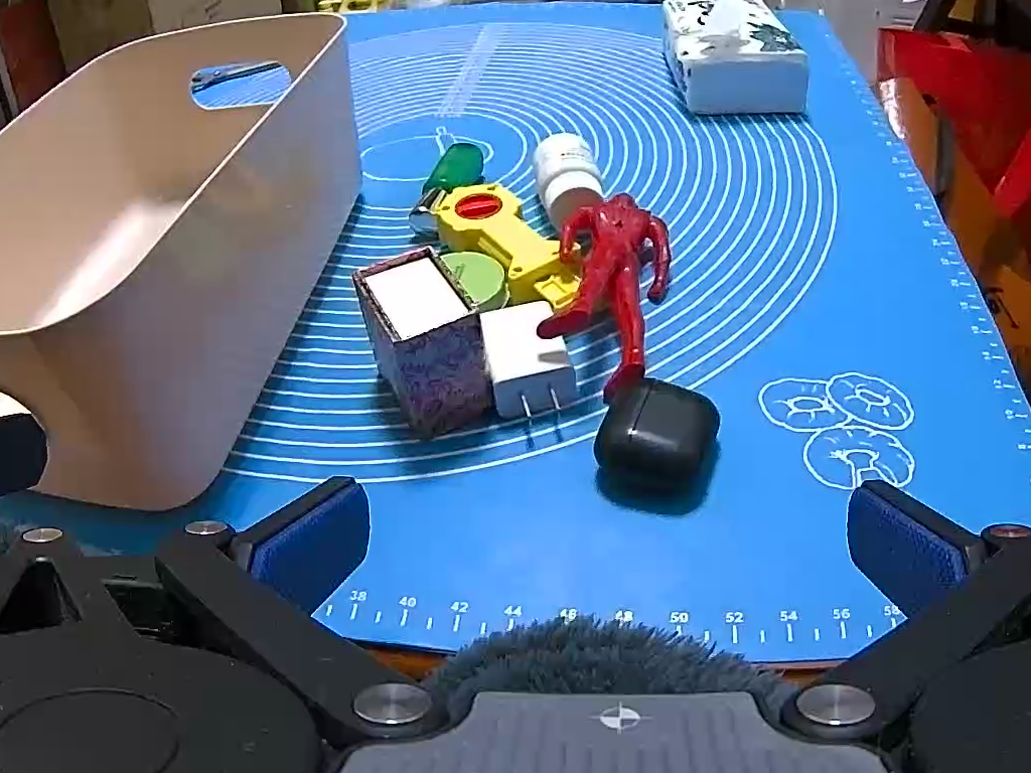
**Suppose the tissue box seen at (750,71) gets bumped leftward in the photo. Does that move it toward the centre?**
yes

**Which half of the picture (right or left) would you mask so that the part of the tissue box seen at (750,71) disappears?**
right

